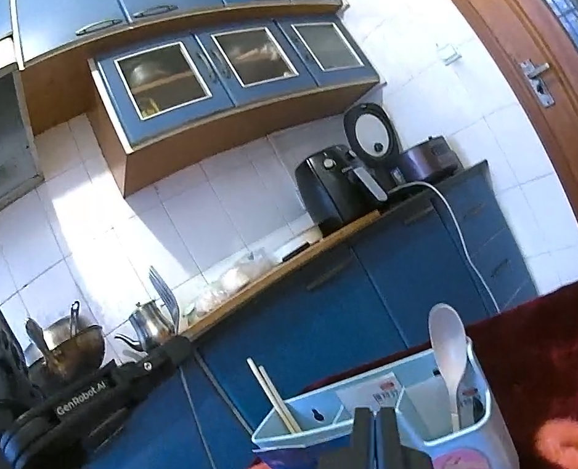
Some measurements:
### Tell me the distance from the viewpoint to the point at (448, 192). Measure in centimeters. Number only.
120.2

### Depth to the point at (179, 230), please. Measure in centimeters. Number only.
130.3

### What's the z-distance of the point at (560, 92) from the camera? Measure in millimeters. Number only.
968

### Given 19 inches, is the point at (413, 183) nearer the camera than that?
no

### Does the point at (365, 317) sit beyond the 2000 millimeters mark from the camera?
no

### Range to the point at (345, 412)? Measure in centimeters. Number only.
29.1

